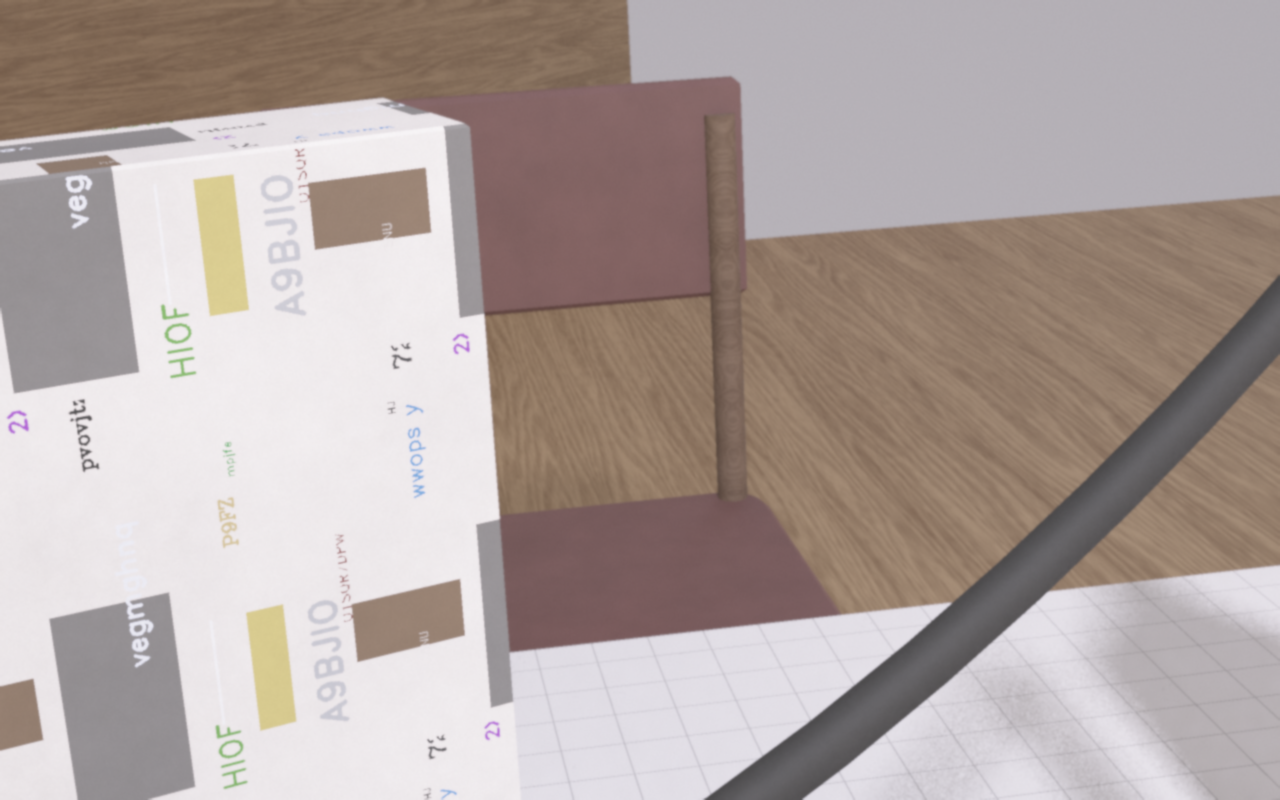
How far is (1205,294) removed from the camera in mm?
4131

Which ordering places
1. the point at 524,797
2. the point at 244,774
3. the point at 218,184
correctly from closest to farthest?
the point at 218,184 → the point at 244,774 → the point at 524,797

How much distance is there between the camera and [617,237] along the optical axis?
1.64 metres

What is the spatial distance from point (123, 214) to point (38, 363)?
3.4 centimetres

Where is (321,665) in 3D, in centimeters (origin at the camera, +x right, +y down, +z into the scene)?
(-7.2, 6.0, 41.3)

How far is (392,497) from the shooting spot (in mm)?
411

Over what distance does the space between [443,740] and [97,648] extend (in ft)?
0.28

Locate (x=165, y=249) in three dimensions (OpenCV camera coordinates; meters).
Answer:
(-0.097, -0.031, 0.374)

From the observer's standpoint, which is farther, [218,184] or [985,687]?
[985,687]

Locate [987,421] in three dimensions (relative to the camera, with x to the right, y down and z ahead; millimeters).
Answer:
(634, 39, 3349)

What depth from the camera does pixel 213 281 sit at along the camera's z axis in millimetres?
380

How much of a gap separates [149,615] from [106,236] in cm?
8.2

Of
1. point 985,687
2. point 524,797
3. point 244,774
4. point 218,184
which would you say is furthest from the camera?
point 985,687

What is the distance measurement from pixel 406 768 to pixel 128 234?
0.466 feet

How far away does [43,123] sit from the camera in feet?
13.37

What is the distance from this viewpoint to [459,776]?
1.432ft

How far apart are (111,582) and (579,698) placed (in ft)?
1.32

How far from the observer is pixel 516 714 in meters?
0.76

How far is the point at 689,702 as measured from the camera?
2.501 feet

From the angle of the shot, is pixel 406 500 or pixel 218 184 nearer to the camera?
pixel 218 184

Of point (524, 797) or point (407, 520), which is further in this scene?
point (524, 797)

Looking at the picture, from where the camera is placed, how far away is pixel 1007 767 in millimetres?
698

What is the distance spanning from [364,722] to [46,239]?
0.13 meters
